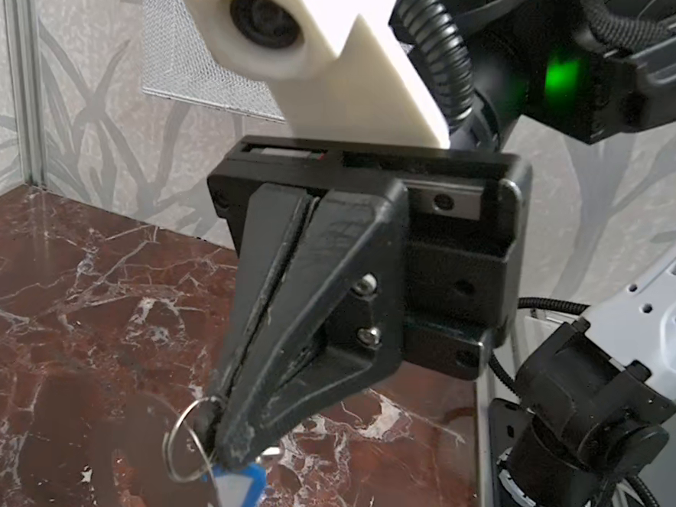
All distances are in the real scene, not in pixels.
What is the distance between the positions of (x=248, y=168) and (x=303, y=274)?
51mm

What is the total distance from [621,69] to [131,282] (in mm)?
533

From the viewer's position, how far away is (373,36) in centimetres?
13.4

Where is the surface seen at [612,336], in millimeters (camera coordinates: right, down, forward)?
(184, 58, 429)

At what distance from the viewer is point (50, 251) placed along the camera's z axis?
62.3cm

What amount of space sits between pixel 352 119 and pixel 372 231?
0.04 meters

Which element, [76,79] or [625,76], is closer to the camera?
[625,76]

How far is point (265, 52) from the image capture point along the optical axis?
0.434 feet

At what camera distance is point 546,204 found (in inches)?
28.54

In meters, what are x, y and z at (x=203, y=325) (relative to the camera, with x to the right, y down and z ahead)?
(-0.156, 0.078, 0.578)

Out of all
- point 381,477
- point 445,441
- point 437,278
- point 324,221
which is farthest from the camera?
point 445,441

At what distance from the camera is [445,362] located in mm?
186

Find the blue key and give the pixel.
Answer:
(235, 501)

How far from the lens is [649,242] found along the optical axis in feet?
2.39

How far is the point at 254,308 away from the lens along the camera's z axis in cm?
14.9

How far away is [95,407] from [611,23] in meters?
0.44

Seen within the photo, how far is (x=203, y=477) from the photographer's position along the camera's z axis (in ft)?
0.42
